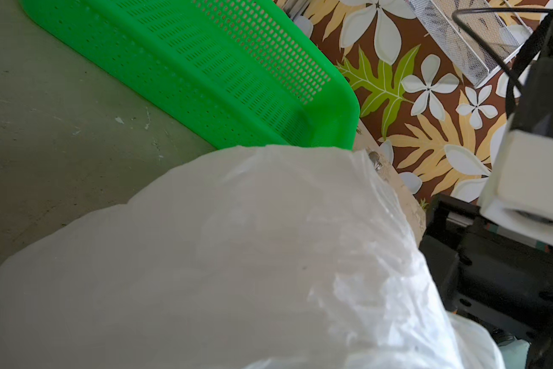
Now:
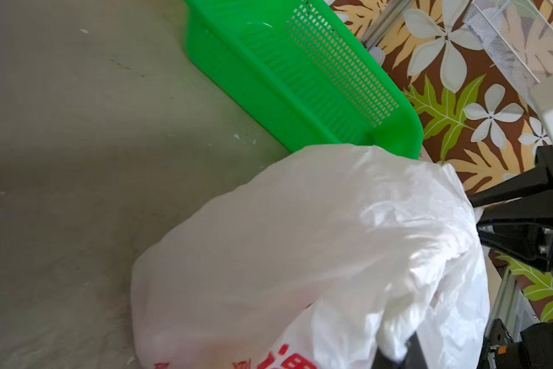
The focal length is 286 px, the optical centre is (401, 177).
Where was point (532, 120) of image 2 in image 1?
[467, 90]
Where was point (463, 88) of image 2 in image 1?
[399, 59]
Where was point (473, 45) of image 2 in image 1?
[405, 13]
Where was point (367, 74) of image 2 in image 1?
[290, 43]
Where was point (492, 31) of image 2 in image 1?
out of view
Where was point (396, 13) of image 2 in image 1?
out of view
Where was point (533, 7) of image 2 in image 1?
out of view
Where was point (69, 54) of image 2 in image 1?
out of view
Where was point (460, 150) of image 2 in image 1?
[401, 124]
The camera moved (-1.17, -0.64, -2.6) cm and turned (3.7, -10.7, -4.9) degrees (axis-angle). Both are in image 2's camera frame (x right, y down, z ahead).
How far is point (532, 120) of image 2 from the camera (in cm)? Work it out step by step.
Match in image 1: (467, 90)
Lens distortion: small
Without the rotation = (467, 90) rotated by (-3.7, 10.7, 4.9) degrees = (532, 113)
Disparity in y = 113 - 120 = -7 px, too small to triangulate
Depth by eye: about 69.4 cm
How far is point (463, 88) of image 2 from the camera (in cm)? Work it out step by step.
Match in image 1: (399, 59)
Lens distortion: small, but non-square pixels can throw off triangulation
Depth by eye: about 76.4 cm
